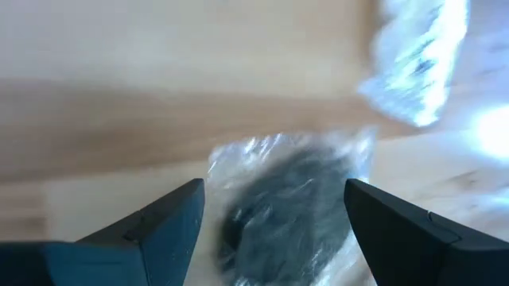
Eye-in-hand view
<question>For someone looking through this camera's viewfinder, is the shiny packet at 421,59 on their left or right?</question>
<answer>Right.</answer>
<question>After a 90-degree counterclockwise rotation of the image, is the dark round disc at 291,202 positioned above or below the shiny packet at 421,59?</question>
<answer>Below.</answer>
